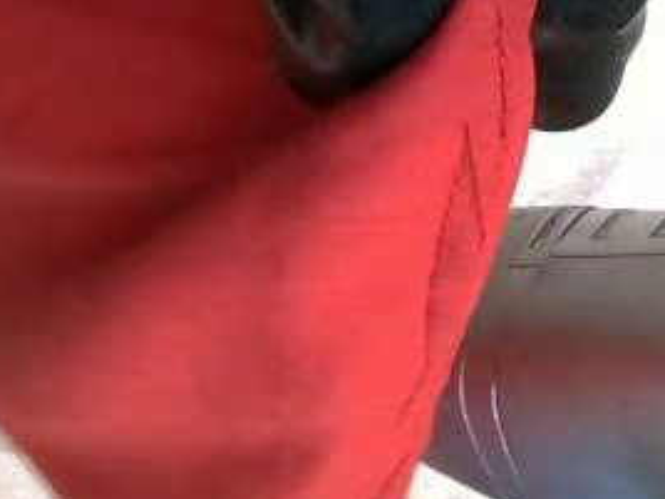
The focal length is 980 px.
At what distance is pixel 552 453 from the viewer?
10.85 inches

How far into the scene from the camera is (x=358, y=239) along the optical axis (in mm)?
79

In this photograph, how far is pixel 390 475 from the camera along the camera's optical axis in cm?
11.3

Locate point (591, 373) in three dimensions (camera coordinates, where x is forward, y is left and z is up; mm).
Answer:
(264, -70, -34)

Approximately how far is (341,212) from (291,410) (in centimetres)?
2.8

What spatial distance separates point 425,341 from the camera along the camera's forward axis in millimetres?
90

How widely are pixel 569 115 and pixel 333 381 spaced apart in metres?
0.033

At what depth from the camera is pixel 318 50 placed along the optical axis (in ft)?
0.229

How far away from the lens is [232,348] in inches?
3.76

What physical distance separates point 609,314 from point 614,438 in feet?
0.108

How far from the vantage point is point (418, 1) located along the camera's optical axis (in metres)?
0.064

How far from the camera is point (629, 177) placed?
1060 mm

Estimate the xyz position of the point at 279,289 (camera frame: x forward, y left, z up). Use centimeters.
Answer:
(8.6, 0.4, -0.3)

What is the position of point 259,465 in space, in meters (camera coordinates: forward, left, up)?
(0.108, 0.008, -0.023)

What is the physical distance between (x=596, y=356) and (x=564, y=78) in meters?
0.200

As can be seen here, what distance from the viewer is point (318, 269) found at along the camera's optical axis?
0.083 metres
